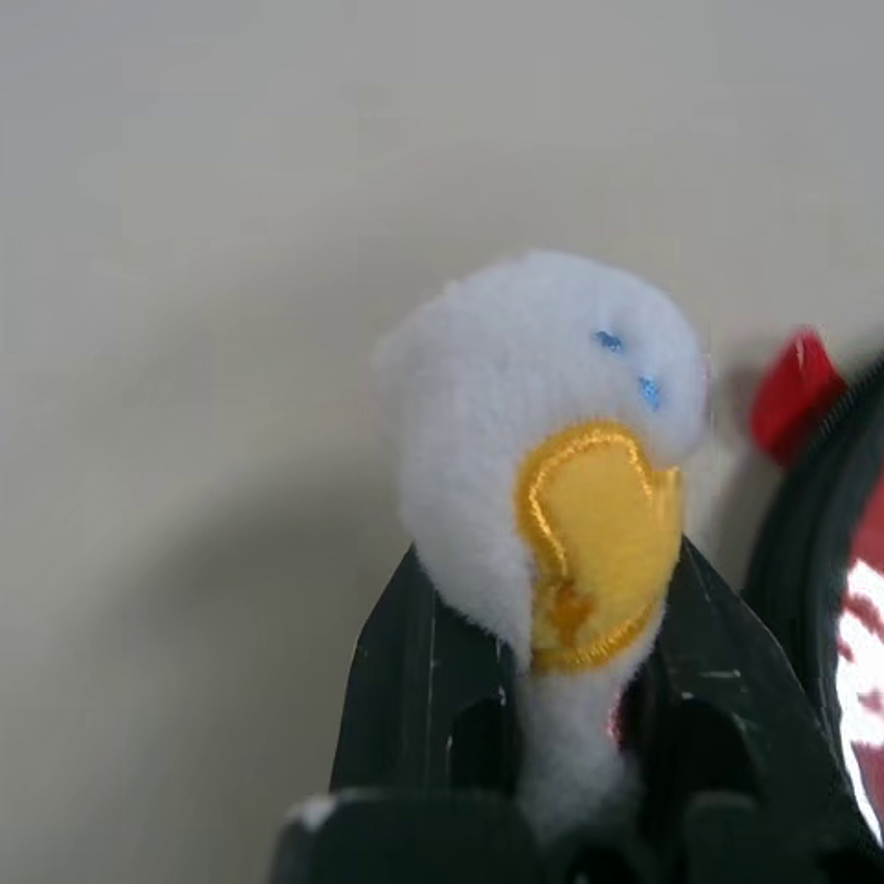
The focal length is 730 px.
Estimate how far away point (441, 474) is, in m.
0.065
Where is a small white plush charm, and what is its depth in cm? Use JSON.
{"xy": [546, 385], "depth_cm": 6.6}
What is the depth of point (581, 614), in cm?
6.4
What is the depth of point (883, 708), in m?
0.125
